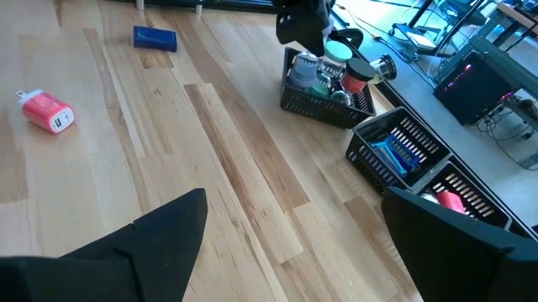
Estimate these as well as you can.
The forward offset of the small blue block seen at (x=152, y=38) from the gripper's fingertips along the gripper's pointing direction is 0.352 metres.
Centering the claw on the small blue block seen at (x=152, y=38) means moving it 0.199 metres to the left and 0.071 metres up.
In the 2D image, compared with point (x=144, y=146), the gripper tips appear lower.
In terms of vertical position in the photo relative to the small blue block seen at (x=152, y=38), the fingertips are further down.
